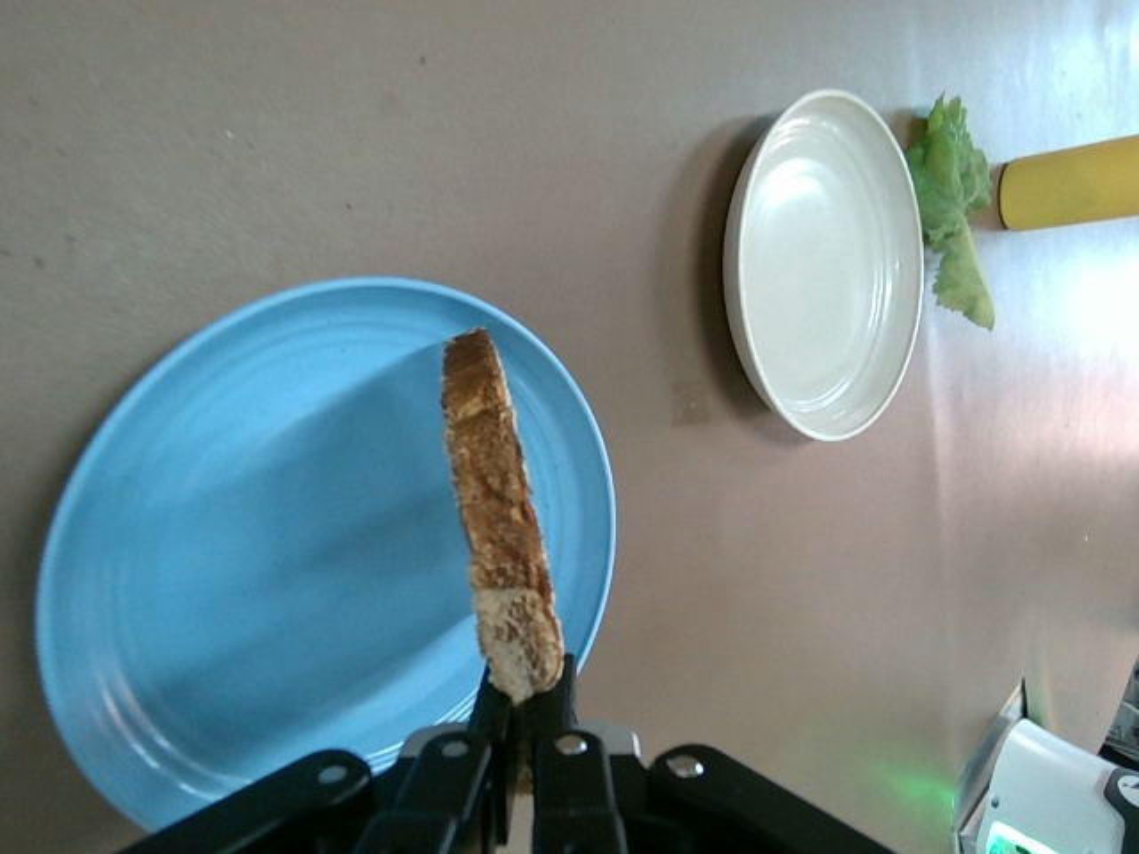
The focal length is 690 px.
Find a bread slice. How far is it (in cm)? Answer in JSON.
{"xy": [520, 627], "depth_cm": 13.7}
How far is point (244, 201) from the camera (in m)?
0.221
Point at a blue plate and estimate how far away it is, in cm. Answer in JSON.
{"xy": [255, 604], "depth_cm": 22.1}
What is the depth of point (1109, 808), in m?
0.614
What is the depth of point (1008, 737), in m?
0.694
